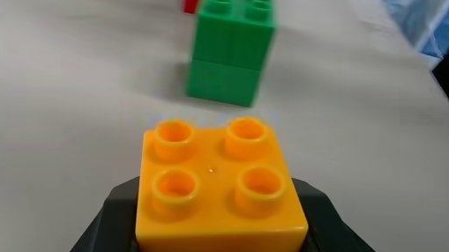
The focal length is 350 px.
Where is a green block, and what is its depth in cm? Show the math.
Location: (224, 84)
Edges: (188, 77), (256, 89)
Span in pixels = √((256 − 188)² + (89 − 77)²) = 69 px
Real span ≈ 3.0 cm
Distance from the camera = focal length × real span ÷ span in pixels = 350 × 3.0 ÷ 69 = 15.2 cm
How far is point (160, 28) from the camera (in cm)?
19.8
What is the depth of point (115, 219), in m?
0.072
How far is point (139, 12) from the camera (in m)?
0.209
